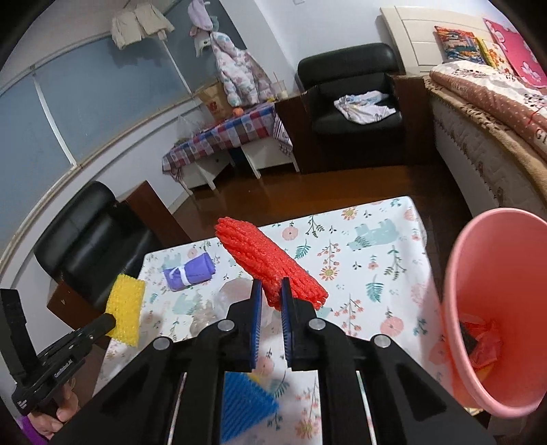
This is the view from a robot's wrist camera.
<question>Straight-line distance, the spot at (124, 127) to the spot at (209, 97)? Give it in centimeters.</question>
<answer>83.8 centimeters</answer>
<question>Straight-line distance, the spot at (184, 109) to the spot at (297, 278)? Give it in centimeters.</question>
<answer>251.5 centimeters</answer>
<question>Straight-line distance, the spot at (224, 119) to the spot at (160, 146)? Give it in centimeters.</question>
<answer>75.5 centimeters</answer>
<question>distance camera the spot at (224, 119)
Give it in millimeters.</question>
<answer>1550 millimeters</answer>
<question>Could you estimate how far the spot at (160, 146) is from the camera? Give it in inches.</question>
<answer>69.9 inches</answer>
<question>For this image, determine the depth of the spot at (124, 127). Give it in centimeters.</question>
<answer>139.6 centimeters</answer>
